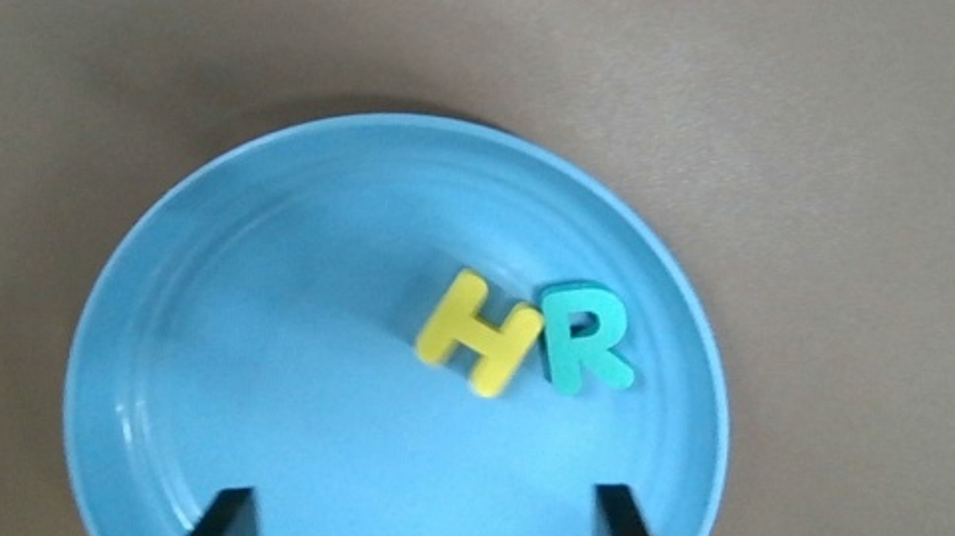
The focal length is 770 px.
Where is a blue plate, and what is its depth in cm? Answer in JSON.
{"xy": [255, 318], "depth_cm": 24.1}
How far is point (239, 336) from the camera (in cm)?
24.1
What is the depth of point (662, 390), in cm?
24.0
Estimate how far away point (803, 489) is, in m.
0.255
